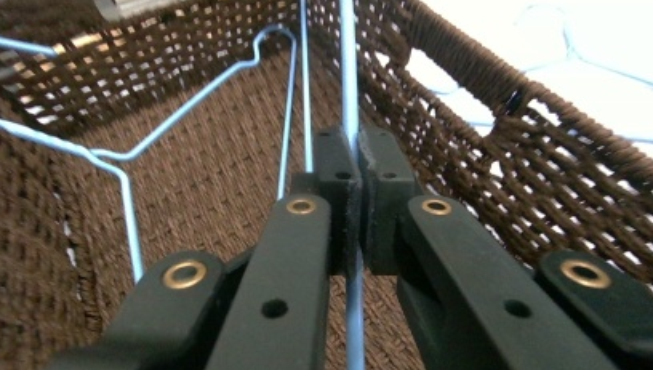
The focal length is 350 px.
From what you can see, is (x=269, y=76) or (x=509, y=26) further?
(x=509, y=26)

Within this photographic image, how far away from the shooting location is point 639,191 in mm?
155

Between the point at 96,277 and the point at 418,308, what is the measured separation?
9.06 inches

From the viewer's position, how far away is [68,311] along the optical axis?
19.1 cm

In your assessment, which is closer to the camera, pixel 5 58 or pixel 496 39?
pixel 5 58

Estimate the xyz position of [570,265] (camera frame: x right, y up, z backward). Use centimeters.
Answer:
(4.5, -1.5, -6.3)

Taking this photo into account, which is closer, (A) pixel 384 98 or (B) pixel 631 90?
(A) pixel 384 98

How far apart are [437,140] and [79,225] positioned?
0.260 meters

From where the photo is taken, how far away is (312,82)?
322mm

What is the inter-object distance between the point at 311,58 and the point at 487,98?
19.0cm

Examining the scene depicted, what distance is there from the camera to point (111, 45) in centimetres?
26.4

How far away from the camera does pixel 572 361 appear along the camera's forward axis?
4.5 cm

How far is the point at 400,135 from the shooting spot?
28.2 centimetres

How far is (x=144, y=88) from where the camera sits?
0.301 meters

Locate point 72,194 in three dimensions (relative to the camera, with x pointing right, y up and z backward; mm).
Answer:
(-189, -7, -255)

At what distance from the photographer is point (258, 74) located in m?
0.323

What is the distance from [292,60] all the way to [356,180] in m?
0.275

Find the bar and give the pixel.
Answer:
[349, 90]
